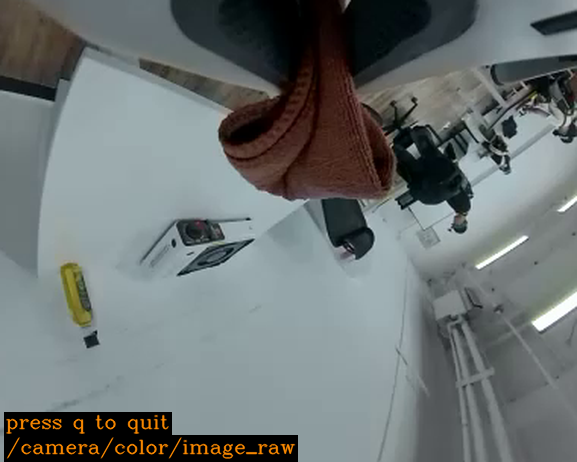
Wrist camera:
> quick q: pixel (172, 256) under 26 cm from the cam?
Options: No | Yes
No
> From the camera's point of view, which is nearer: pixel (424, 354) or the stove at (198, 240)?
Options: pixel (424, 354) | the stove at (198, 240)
the stove at (198, 240)
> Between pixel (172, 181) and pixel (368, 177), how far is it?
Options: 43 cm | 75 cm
43 cm
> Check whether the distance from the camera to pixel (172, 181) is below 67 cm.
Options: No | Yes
Yes
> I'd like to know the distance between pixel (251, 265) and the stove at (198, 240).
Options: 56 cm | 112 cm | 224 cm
56 cm
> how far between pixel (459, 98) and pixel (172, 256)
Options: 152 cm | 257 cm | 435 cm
435 cm
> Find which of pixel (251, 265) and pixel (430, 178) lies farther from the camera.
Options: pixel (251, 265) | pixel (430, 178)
pixel (430, 178)
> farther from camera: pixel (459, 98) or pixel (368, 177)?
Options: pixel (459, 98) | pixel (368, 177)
pixel (459, 98)
